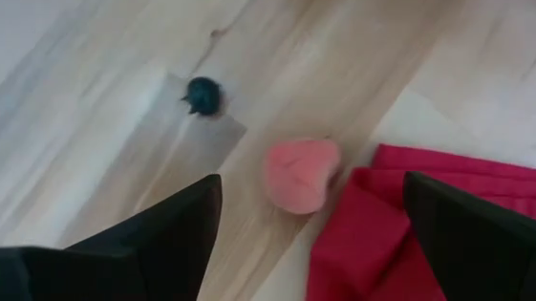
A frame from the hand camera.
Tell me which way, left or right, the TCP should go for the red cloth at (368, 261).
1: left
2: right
2
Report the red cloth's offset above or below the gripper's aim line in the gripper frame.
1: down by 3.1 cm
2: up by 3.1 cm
1
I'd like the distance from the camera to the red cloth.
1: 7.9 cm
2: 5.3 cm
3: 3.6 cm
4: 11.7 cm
4
